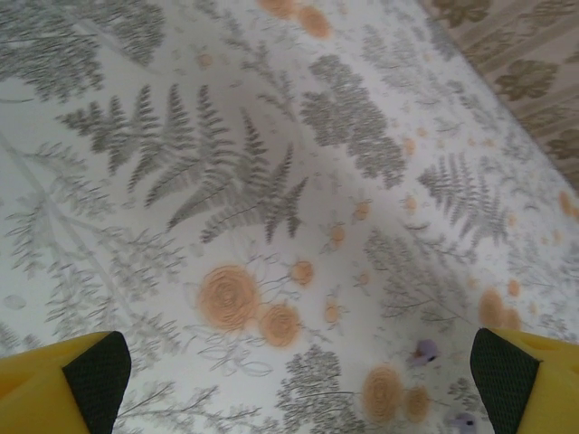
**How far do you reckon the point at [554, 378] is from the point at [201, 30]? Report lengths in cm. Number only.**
26.3

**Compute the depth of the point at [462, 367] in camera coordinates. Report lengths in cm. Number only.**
32.7

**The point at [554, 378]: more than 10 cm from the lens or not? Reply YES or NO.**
NO

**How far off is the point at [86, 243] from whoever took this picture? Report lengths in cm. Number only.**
18.4

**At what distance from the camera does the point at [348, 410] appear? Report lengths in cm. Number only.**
25.2

